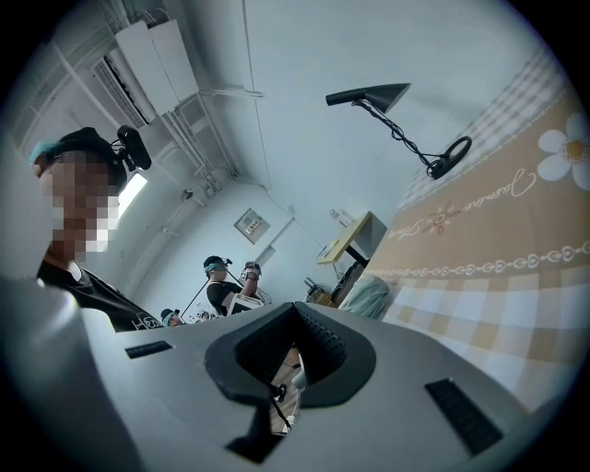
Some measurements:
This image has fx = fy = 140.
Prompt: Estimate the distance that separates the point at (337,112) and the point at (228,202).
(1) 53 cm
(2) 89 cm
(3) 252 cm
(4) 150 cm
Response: (3) 252 cm

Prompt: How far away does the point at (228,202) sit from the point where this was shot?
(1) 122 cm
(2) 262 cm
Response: (2) 262 cm

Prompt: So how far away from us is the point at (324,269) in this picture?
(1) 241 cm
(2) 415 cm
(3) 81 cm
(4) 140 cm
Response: (1) 241 cm

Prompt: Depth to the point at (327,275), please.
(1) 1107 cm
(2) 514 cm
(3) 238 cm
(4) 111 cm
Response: (3) 238 cm

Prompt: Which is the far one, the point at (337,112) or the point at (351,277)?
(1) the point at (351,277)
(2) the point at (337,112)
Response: (1) the point at (351,277)

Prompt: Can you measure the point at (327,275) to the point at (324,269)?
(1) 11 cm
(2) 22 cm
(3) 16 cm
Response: (1) 11 cm

